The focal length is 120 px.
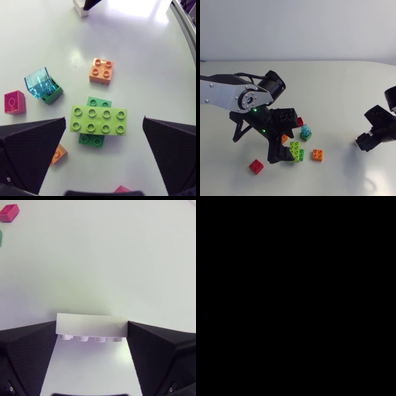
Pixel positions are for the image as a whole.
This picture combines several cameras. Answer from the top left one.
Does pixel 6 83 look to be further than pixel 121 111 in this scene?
Yes

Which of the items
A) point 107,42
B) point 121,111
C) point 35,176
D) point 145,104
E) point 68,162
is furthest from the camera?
point 107,42

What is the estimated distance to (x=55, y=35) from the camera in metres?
0.21

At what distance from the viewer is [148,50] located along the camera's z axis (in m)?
0.21

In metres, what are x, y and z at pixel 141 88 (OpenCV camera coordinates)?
(0.070, -0.014, 0.188)

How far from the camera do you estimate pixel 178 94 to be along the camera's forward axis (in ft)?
0.61

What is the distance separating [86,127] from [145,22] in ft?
0.84

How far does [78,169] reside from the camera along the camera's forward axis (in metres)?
0.16

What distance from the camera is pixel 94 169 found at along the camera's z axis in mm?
157

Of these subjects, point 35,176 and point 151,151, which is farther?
point 151,151

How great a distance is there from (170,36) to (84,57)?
203 mm

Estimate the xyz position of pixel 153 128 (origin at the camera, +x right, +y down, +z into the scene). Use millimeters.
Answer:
(43, 24, 87)

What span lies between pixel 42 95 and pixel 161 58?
21.3 centimetres

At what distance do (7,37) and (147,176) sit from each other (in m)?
0.40

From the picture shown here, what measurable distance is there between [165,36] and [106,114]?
0.23 m

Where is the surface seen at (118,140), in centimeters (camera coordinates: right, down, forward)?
(2.9, 6.1, 16.8)

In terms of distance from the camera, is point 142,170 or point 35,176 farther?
point 142,170

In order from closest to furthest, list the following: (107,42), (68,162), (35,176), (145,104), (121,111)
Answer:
(35,176) < (121,111) < (68,162) < (145,104) < (107,42)

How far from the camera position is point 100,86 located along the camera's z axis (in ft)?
0.62

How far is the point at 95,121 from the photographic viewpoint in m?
0.14

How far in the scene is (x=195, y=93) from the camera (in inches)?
7.41

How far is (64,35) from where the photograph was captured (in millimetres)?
213

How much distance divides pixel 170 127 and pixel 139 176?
134 mm
